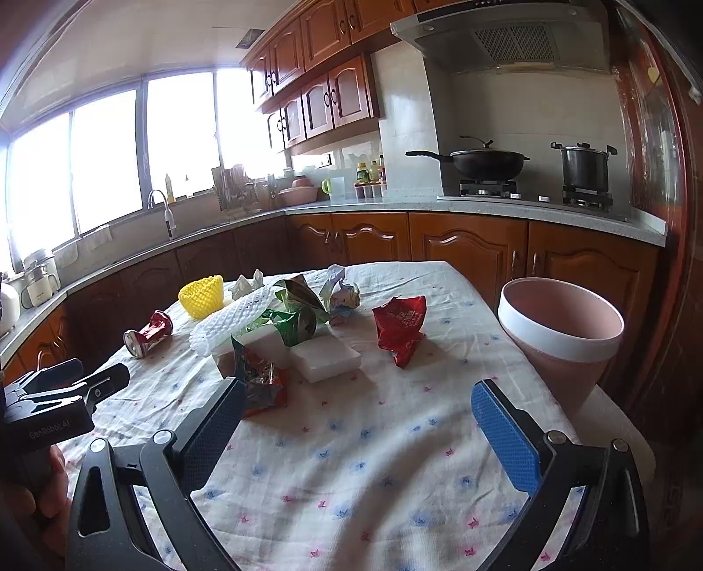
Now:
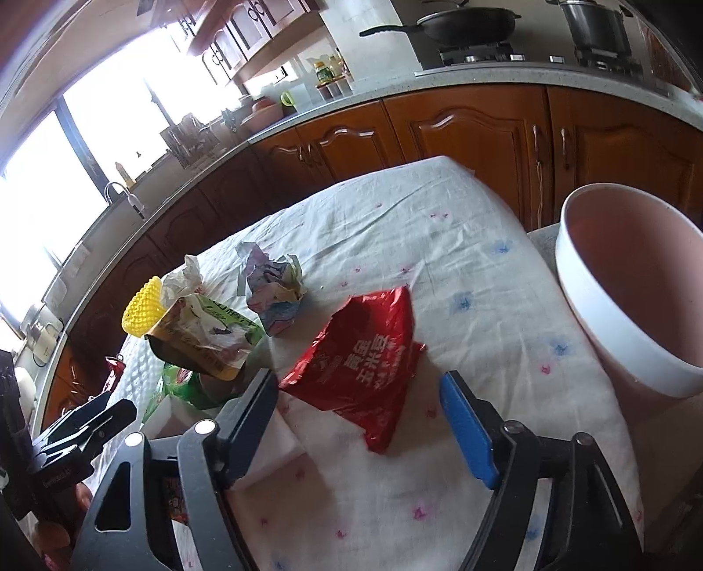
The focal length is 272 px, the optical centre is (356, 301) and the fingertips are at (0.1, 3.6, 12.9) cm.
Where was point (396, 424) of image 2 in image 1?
[411, 357]
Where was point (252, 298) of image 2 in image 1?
[335, 294]
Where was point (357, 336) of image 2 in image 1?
[400, 310]
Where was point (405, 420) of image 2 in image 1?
[416, 355]
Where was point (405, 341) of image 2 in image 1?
[422, 314]
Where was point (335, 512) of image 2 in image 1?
[377, 393]
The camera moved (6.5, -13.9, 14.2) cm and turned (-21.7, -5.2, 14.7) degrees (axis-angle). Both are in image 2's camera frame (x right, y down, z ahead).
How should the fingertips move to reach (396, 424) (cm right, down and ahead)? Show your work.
Match in image 1: (411, 357)
Lens distortion: small
With the camera's turn undone = (411, 357) rotated by (21.7, 5.2, -14.7) degrees = (437, 234)
Parallax in y = 234 - 424 = -190 px
Pixels from centre = 234 - 301 = -67 px
Depth = (focal length × move down - pixels from centre × move ahead) / parallax = (272 × (-13.9) - (-67) × 14.2) / (-190) = (-3780.8 - (-951.4)) / (-190) = -2829.4 / (-190) = 14.9 cm
Right of the camera ≈ 2.4 cm
Down from the camera ≈ 7.4 cm
From the fingertips = (right, down, depth) - fingertips = (2.4, 7.4, 14.9) - (0.1, 3.6, 12.9) = (2.3, 3.8, 2.0) cm
Between the fingers? no
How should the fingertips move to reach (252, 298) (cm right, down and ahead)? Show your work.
Match in image 1: (335, 294)
Lens distortion: small
With the camera's turn undone = (335, 294) rotated by (21.7, 5.2, -14.7) degrees = (344, 189)
Parallax in y = 189 - 298 = -109 px
Pixels from centre = 189 - 301 = -112 px
Depth = (focal length × move down - pixels from centre × move ahead) / parallax = (272 × (-13.9) - (-112) × 14.2) / (-109) = (-3780.8 - (-1590.4)) / (-109) = -2190.4 / (-109) = 20.1 cm
Right of the camera ≈ -8.1 cm
Down from the camera ≈ -0.2 cm
From the fingertips = (right, down, depth) - fingertips = (-8.1, -0.2, 20.1) - (0.1, 3.6, 12.9) = (-8.2, -3.8, 7.2) cm
Between the fingers? no
